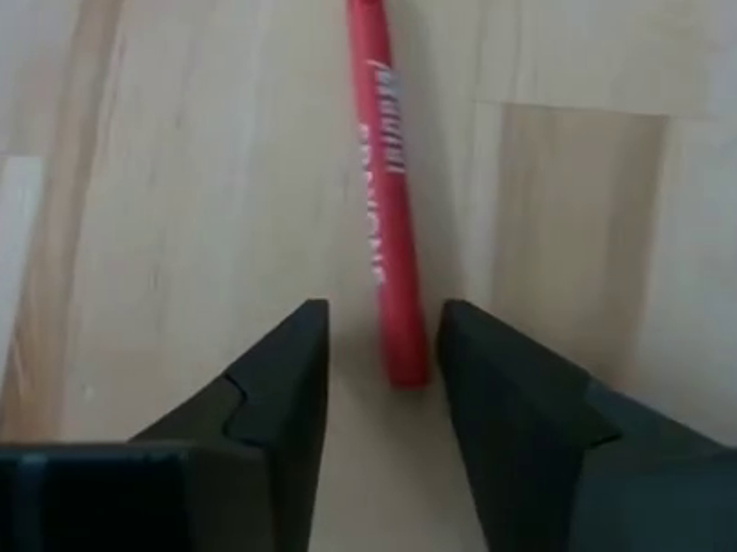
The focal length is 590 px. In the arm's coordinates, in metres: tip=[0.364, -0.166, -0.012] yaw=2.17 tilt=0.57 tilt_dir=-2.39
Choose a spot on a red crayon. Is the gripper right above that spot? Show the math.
Red crayon: at (381, 169)
Going straight down, the gripper lands at: (397, 331)
Gap right in the picture ≈ -0.002 m
Gap up in the picture ≈ 0.029 m
Picture right, in the arm's axes = (cos(yaw), sin(yaw)) = (cos(2.17), sin(2.17)) = (-0.564, 0.826)
Picture up, in the arm's axes = (-sin(yaw), cos(yaw)) = (-0.826, -0.564)
Move = gap right × picture right + gap up × picture up = -0.002 × (-0.564, 0.826) + 0.029 × (-0.826, -0.564) = (-0.023, -0.018) m
Target = tip + move = (0.364, -0.166) + (-0.023, -0.018) = (0.341, -0.184) m
Length of the move = √((-0.023)² + (-0.018)²) = 0.029 m
Lined up (within 0.02 m)? 0.029 ≥ 0.02, so no
